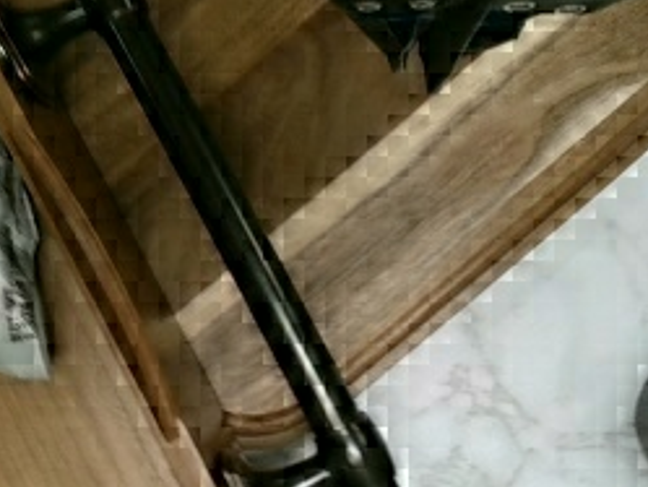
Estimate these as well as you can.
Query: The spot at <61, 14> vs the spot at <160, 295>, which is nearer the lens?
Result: The spot at <61, 14>
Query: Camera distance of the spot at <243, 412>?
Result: Roughly 40.2 cm
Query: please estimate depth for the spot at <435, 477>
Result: Roughly 41.5 cm
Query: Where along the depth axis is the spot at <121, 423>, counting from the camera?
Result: Roughly 38.5 cm
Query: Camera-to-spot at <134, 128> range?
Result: Roughly 40.5 cm
